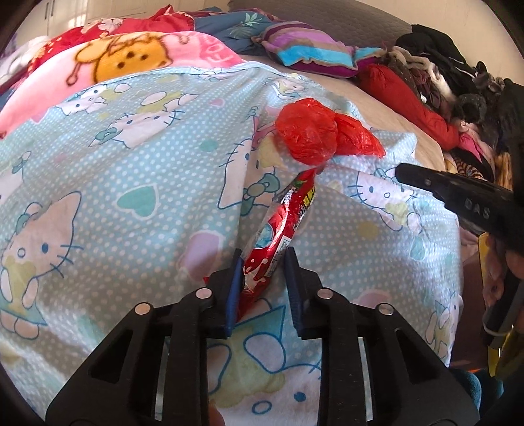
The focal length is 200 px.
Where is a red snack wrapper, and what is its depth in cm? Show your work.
Position in the image: (278, 236)
Opposite edges: (257, 233), (286, 248)
Size in the image = √((286 - 257)² + (248 - 233)²) = 33 px
True size ≈ 1.9 cm
Depth = focal length · true size / size in the image = 200 · 1.9 / 33 = 11.5 cm
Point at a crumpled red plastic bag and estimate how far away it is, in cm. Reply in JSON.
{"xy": [323, 132], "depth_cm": 17.1}
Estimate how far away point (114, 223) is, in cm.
10.7
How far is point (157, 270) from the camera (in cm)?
10.0
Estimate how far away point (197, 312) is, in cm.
6.5
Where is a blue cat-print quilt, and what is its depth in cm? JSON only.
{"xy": [130, 183], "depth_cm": 12.6}
